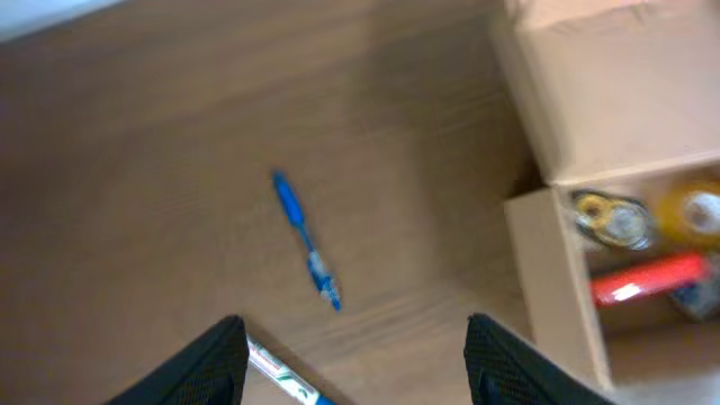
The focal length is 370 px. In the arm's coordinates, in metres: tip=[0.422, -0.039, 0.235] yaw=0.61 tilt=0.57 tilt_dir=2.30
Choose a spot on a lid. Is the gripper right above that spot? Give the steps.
Lid: at (623, 65)
Going straight down, the gripper lands at: (380, 270)
Error right in the picture ≈ 0.178 m
Error up in the picture ≈ 0.154 m
Picture right, in the arm's axes = (cos(yaw), sin(yaw)) = (cos(0.61), sin(0.61)) = (0.820, 0.573)
Picture up, in the arm's axes = (-sin(yaw), cos(yaw)) = (-0.573, 0.820)
Move = error right * picture right + error up * picture up = 0.178 * (0.820, 0.573) + 0.154 * (-0.573, 0.820) = (0.058, 0.228) m
Target = tip + move = (0.422, -0.039) + (0.058, 0.228) = (0.480, 0.189) m
Length of the move = sqrt(0.058^2 + 0.228^2) = 0.235 m
Lined up (within 0.02 m)? 0.235 >= 0.02, so no
